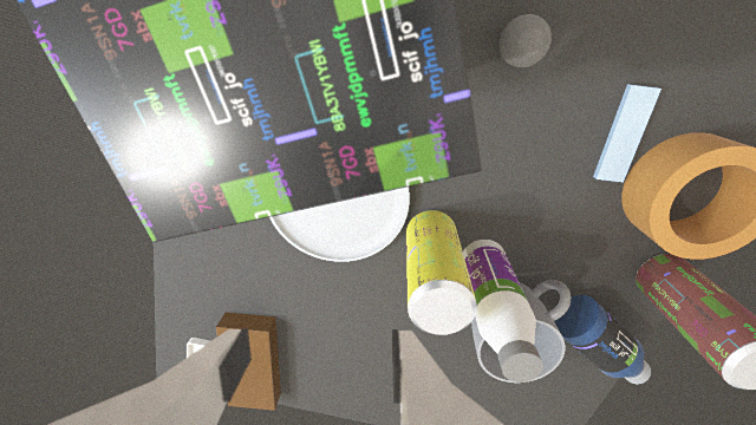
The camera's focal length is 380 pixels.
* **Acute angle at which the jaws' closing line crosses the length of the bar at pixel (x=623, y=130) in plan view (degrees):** 84
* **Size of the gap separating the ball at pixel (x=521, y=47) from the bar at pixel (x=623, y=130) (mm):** 88
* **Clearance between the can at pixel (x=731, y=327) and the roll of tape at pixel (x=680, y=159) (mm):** 21
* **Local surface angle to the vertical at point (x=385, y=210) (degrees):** 89
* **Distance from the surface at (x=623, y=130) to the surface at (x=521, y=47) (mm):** 136
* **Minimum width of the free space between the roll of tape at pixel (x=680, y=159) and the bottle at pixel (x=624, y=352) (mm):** 84
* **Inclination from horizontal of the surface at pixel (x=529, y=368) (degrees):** 0
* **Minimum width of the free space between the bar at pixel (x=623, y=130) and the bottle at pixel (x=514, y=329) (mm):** 114
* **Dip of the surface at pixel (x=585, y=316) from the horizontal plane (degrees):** 90
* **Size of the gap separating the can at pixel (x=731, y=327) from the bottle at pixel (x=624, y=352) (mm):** 39
